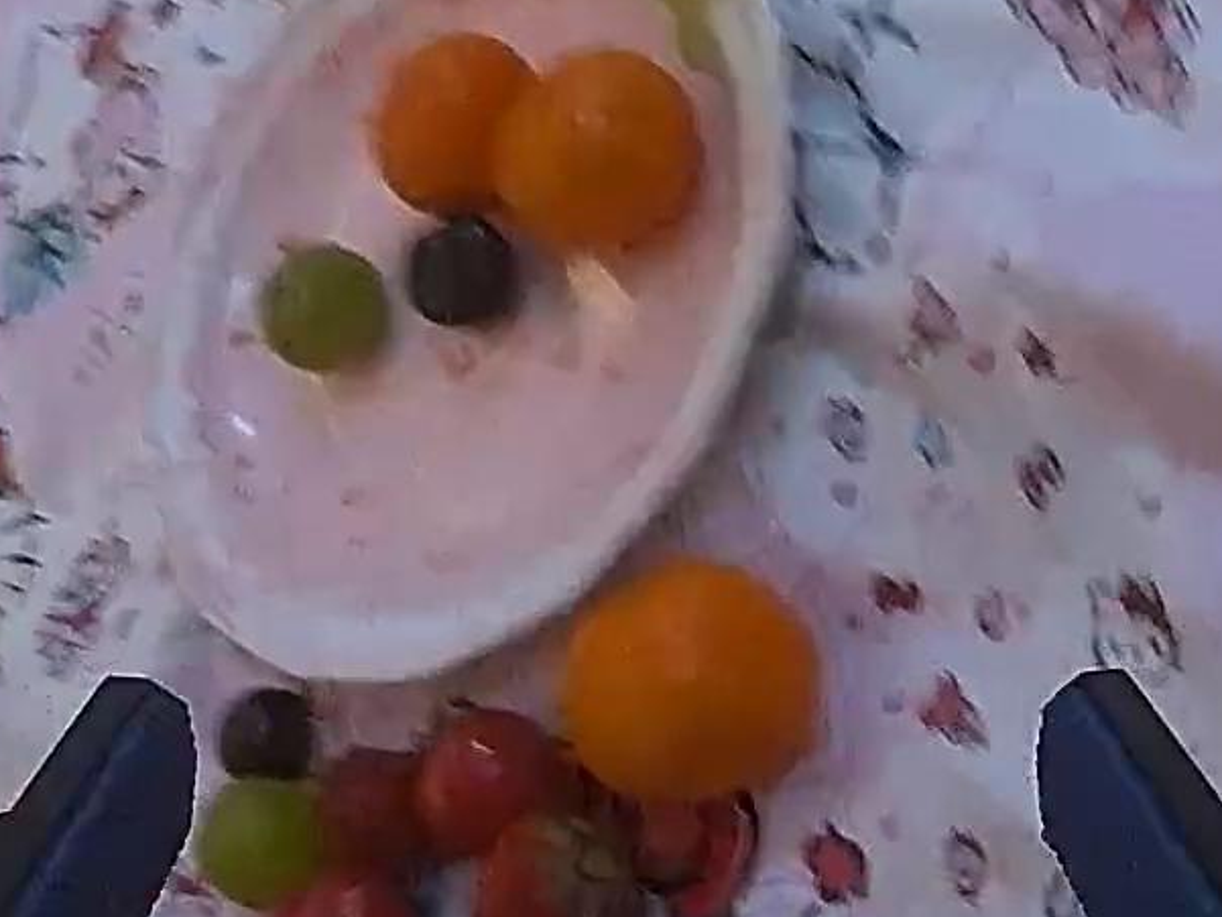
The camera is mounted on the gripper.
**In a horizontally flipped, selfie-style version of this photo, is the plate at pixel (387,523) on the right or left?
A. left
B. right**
B.

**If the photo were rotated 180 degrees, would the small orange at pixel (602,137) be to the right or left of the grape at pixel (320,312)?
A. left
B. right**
A.

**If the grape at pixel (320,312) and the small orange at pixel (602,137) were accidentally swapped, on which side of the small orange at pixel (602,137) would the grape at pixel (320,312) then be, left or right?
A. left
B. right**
B.

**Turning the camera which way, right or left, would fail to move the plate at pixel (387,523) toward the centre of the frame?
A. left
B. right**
B.

